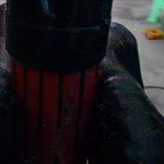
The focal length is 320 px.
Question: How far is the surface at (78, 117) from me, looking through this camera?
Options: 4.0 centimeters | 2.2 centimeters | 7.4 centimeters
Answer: 7.4 centimeters

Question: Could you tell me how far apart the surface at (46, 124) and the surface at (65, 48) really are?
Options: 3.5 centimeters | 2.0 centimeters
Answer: 2.0 centimeters

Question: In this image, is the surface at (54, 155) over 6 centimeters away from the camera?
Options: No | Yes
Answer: Yes

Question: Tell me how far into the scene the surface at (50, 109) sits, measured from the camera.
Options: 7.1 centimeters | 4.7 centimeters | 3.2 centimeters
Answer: 7.1 centimeters

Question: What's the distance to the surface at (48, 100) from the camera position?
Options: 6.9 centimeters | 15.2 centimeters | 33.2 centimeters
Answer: 6.9 centimeters

